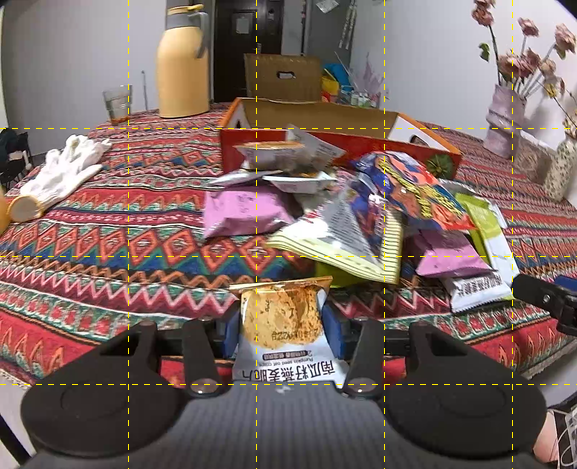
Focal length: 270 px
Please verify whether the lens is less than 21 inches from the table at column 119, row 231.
yes
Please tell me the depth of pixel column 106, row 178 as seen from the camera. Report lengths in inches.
12 inches
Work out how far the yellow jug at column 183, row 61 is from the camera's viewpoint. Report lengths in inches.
20 inches
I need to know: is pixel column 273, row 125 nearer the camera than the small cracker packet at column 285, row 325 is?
no
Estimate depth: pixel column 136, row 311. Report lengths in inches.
7 inches
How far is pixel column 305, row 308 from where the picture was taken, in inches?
5 inches
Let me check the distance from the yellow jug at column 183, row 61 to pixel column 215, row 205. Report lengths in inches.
20 inches
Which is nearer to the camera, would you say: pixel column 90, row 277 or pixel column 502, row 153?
pixel column 90, row 277
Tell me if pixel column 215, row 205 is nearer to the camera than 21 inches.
yes
